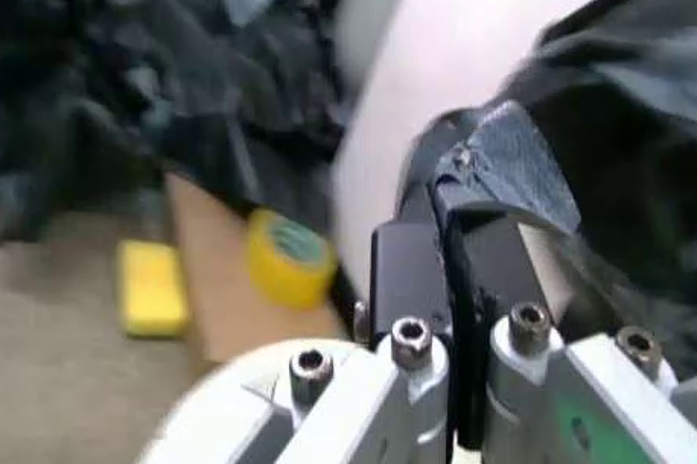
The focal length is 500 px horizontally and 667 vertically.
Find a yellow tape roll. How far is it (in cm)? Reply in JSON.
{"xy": [289, 260], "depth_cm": 69.2}
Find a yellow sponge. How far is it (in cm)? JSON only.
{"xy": [154, 301], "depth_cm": 61.9}
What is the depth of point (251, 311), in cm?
64.8
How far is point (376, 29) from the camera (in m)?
1.220
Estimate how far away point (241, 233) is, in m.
0.757
